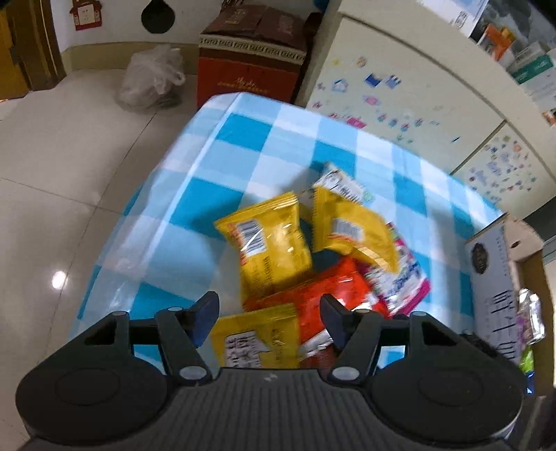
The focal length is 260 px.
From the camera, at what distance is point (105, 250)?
209 millimetres

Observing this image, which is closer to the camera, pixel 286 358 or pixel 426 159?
pixel 286 358

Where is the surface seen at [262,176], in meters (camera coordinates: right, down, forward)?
(-0.008, -0.061, 0.253)

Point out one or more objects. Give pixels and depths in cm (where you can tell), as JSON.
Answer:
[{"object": "blue checked table", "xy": [263, 138], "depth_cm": 27.7}, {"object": "yellow packet", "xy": [257, 343]}, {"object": "plastic bag", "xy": [149, 79], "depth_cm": 51.2}, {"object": "red carton", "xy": [250, 66], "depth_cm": 42.3}]

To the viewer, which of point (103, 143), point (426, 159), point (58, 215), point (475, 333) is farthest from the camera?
point (103, 143)

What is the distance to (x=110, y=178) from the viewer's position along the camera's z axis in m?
0.51

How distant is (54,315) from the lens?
37.0 centimetres

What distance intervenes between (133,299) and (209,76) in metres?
0.47

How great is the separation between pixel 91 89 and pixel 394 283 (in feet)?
3.33

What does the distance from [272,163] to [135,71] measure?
1.833 ft

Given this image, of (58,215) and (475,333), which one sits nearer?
(475,333)

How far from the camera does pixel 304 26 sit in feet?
1.54

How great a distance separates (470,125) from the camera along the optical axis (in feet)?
0.82

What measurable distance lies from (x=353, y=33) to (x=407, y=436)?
1.042ft

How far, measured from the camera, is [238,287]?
0.660ft

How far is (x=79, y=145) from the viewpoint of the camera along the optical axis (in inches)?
20.94

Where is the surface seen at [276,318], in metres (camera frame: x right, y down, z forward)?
(0.004, 0.053, 0.164)

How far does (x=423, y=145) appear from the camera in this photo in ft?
1.02
